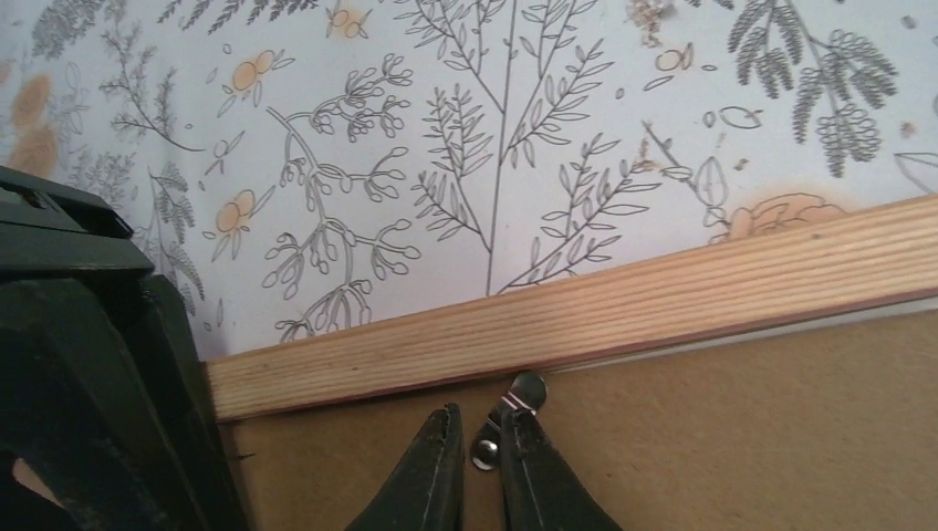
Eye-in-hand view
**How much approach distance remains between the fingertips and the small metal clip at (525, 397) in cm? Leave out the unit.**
0.8

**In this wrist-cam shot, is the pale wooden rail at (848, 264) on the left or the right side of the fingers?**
right

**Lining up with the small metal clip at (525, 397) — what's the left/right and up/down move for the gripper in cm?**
right by 1.0 and up by 0.3

